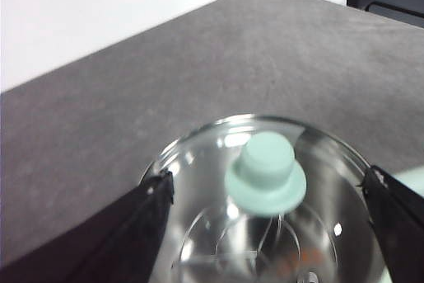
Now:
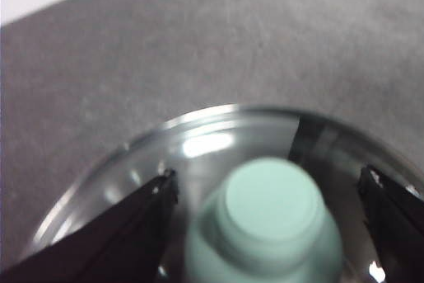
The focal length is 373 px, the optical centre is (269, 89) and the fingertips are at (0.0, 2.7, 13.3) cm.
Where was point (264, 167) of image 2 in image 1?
[268, 137]
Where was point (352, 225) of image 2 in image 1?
[325, 200]
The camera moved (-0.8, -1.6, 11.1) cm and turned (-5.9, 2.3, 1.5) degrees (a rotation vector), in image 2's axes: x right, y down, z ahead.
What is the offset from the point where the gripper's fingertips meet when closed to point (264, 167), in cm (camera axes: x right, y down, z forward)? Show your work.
In image 1: (268, 137)
Lens distortion: small
Without the rotation = (268, 137) rotated by (5.9, -2.3, -1.5) degrees = (254, 99)
Shift in y = 99 - 167 = -68 px
Pixels from centre = 99 - 89 = 10 px
Depth = (focal length · move down - pixels from centre · move ahead) / shift = (373 · (-1.6) - 10 · 11.1) / (-68) = (-596.8 - 111) / (-68) = -707.8 / (-68) = 10.4 cm
Right of the camera = (x - centre x) · depth / focal length = (264 - 269) · 10.4 / 373 = -0.1 cm
Down from the camera = (y - centre y) · depth / focal length = (167 - 89) · 10.4 / 373 = 2.2 cm
Offset = (right, down, depth) - fingertips = (-0.1, 2.2, 10.4) - (0.0, 2.7, 13.3) = (-0.1, -0.5, -2.9) cm
Is that point where the fingertips would close? maybe
